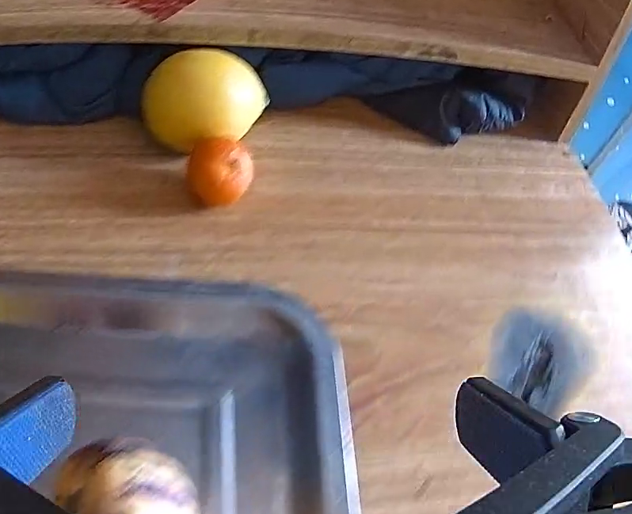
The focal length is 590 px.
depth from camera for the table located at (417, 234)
313 millimetres
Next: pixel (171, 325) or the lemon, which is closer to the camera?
Pixel (171, 325)
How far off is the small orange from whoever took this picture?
280 millimetres
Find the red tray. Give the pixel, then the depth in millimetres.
Not in the image
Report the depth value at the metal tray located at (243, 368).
245 millimetres
